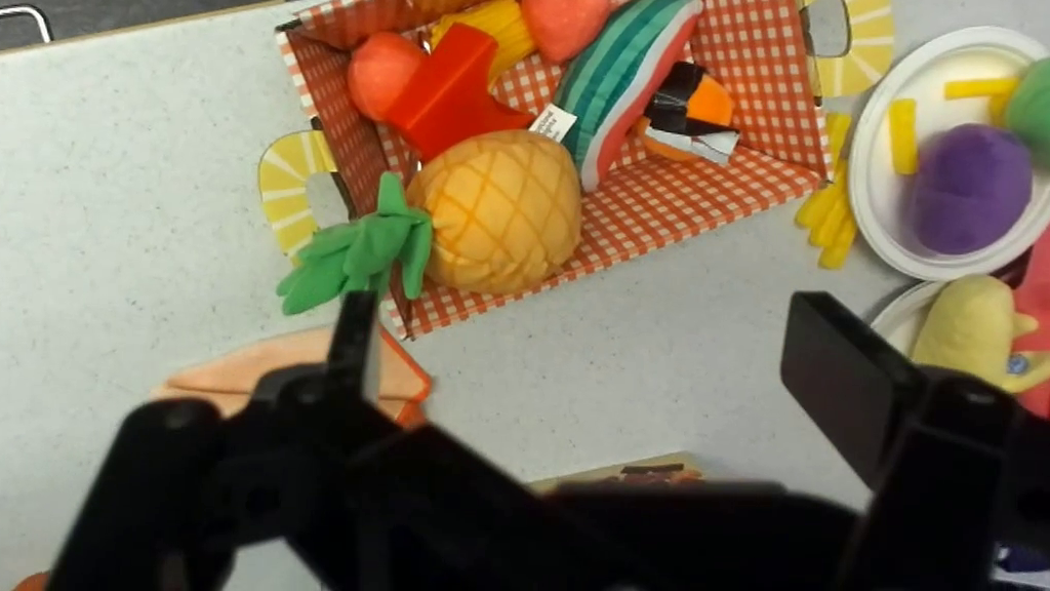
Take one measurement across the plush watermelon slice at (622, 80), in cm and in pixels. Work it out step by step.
Real size ≈ 4.8 cm
Endpoints: (579, 54), (649, 97)
Size in pixels = sqrt((649 - 579)^2 + (97 - 54)^2) = 82 px
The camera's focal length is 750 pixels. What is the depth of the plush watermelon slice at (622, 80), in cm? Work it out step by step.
Distance = focal length * real size / size in pixels = 750 * 4.8 / 82 = 43.9 cm
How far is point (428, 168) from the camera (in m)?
0.388
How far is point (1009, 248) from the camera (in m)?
0.540
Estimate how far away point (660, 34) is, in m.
0.430
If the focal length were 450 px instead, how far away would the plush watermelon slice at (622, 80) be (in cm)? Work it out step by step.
Distance = focal length * real size / size in pixels = 450 * 4.8 / 82 = 26.3 cm
